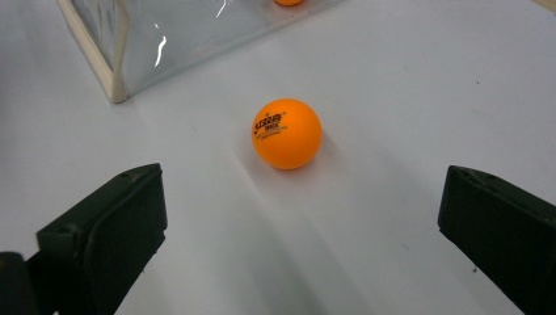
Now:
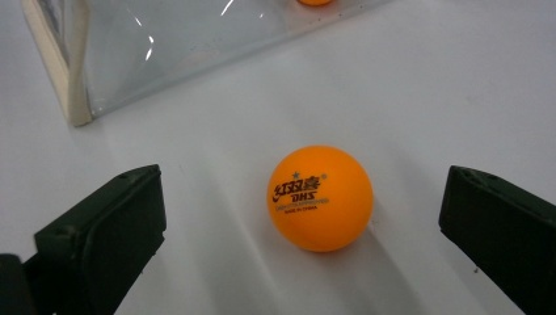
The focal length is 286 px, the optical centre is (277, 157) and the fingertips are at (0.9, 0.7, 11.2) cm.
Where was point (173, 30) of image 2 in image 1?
[181, 31]
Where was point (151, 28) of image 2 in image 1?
[165, 30]
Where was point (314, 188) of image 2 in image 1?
[278, 120]
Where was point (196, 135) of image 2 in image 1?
[202, 105]
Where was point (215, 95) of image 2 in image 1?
[215, 76]
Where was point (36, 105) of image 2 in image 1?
[85, 90]
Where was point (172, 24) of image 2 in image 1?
[180, 26]
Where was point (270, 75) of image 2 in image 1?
[255, 60]
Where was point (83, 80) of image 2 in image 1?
[123, 68]
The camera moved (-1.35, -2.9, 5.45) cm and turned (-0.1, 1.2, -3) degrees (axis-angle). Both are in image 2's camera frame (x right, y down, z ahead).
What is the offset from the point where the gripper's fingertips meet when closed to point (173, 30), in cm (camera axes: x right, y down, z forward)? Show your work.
Same point in image 1: (181, 31)
Lens distortion: small
Corrected for the turn = (181, 31) rotated by (0.1, -1.2, 3) degrees = (181, 24)
Shift in x = 181 − 173 = 8 px, too small to triangulate
Estimated depth ≈ 18.3 cm
Right of the camera = (x − centre x) × depth / focal length = (173 − 277) × 18.3 / 286 = -6.7 cm
Down from the camera = (y − centre y) × depth / focal length = (30 − 157) × 18.3 / 286 = -8.1 cm
From the fingertips = (right, down, depth) − fingertips = (-6.7, -8.1, 18.3) − (0.9, 0.7, 11.2) = (-7.6, -8.8, 7.1) cm
Between the fingers? no
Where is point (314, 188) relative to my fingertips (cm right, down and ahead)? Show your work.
Same point in image 1: (278, 120)
Lens distortion: small
Corrected for the turn = (278, 120) rotated by (0.1, -1.2, 3) degrees = (274, 119)
Shift in y = 119 − 188 = -69 px
Pixels from centre = 119 − 157 = -38 px
Depth = (focal length × move down − pixels from centre × move ahead) / shift = (286 × (-2.9) − (-38) × 5.45) / (-69) = (-829.4 − (-207.1)) / (-69) = -622.3 / (-69) = 9.0 cm
Right of the camera = (x − centre x) × depth / focal length = (314 − 277) × 9.0 / 286 = 1.2 cm
Down from the camera = (y − centre y) × depth / focal length = (188 − 157) × 9.0 / 286 = 1.0 cm
From the fingertips = (right, down, depth) − fingertips = (1.2, 1.0, 9.0) − (0.9, 0.7, 11.2) = (0.3, 0.3, -2.2) cm
Between the fingers? yes
